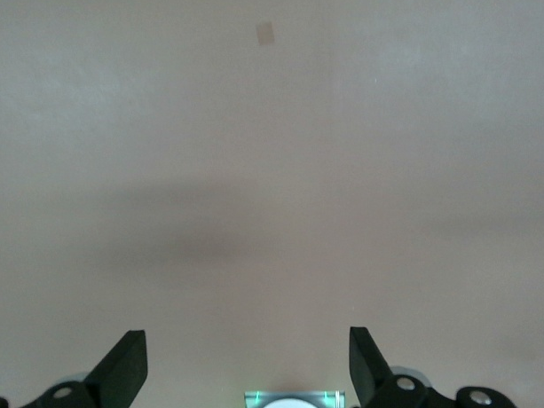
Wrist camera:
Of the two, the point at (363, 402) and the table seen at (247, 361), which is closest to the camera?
The nearer one is the point at (363, 402).
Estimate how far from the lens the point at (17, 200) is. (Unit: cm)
The camera is 59cm from the point at (17, 200).
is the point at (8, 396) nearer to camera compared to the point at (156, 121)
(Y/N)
N
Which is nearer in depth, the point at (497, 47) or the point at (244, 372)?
The point at (497, 47), by the look of it.
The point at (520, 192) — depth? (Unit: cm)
Around 54cm.
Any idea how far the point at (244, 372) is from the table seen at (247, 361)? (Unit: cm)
Roughly 3cm in a straight line.
